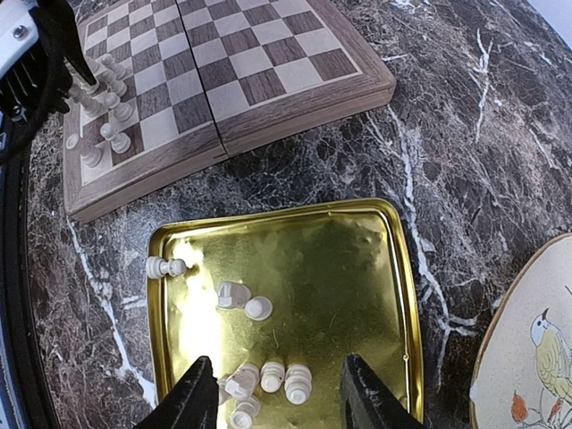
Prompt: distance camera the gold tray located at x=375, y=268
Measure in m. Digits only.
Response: 0.195

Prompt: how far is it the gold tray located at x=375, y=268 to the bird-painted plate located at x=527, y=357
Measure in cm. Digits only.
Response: 14.1

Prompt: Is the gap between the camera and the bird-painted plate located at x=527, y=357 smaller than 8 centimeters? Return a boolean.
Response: false

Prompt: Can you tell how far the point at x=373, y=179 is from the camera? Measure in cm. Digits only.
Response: 21.7

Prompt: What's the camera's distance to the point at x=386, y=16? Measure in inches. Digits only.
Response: 10.6

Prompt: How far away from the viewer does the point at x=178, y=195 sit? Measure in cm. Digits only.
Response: 22.9

